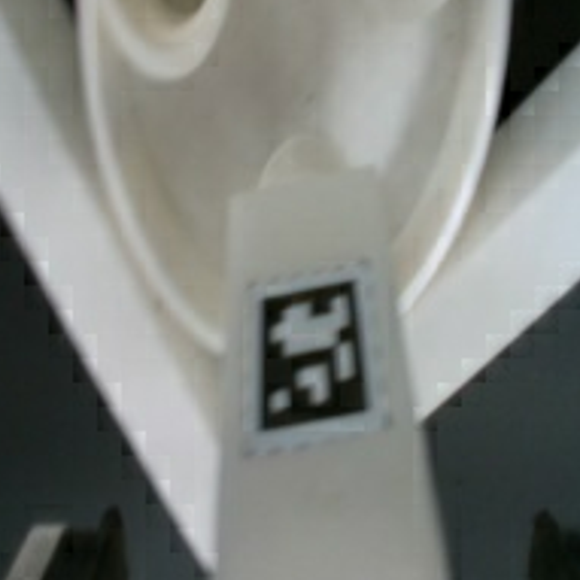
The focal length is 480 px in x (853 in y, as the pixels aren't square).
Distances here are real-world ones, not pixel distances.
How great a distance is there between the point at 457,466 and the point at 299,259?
11.0cm

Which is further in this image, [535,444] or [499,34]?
[535,444]

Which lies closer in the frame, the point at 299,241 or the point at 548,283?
the point at 299,241

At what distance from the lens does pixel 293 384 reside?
0.086 metres

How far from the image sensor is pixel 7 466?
18.5cm

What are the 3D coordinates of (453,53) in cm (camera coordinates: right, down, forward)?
(4.4, -3.6, 12.9)

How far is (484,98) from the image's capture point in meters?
0.116

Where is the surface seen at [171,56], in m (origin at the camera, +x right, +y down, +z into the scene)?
(-0.028, -0.032, 0.116)

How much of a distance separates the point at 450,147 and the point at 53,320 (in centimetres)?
13.5

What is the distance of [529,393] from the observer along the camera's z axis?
17.2 centimetres

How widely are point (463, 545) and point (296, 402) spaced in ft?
0.438

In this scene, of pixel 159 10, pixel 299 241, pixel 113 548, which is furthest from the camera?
pixel 159 10

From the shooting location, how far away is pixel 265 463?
80mm

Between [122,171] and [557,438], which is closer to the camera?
[122,171]

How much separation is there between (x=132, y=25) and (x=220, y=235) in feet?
0.141

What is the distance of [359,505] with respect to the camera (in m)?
0.074

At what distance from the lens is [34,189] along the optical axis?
12.6 centimetres

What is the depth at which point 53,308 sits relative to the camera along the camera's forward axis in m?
0.168

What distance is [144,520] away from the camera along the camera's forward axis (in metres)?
0.191

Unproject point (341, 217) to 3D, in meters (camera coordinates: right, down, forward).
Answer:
(0.011, -0.009, 0.103)

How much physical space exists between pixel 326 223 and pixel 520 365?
10.2cm

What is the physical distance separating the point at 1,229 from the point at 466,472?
17.1 centimetres

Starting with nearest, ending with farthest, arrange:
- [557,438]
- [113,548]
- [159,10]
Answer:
[113,548]
[159,10]
[557,438]
